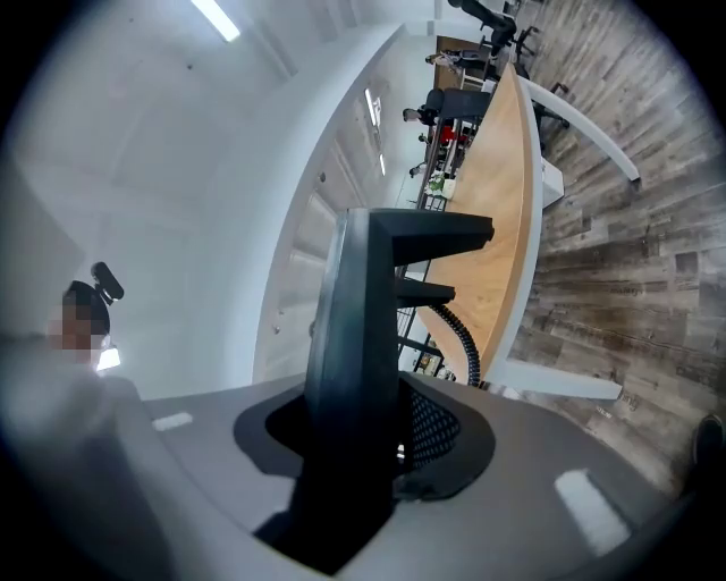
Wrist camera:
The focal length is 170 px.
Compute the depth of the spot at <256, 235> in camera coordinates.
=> 155.3 centimeters
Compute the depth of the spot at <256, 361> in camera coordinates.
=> 166.3 centimeters
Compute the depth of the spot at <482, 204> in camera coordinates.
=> 45.0 centimeters
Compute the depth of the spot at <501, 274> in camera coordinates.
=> 27.8 centimeters
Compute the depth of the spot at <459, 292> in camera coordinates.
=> 47.6 centimeters
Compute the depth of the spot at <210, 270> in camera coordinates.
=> 156.5 centimeters
